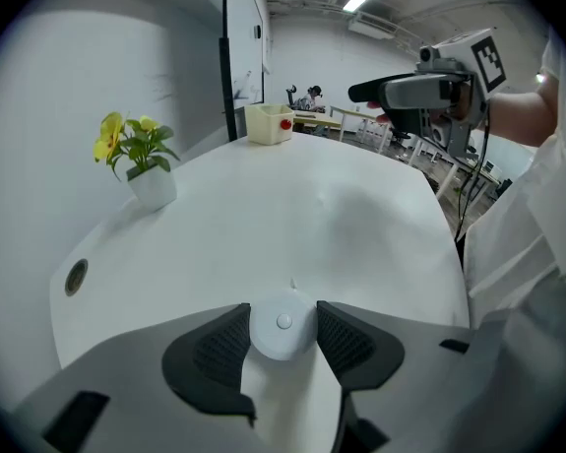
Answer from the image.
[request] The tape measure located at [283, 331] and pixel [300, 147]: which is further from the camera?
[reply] Pixel [300, 147], I'd say.
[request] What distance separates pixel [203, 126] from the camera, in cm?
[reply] Somewhere near 82.7 cm.
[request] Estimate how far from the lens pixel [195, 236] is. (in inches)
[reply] About 6.9 in.
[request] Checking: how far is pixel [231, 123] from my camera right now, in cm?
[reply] 55.8 cm or so.
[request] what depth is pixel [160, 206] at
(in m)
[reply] Estimated at 0.203 m.
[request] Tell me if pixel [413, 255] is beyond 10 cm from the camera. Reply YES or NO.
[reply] YES
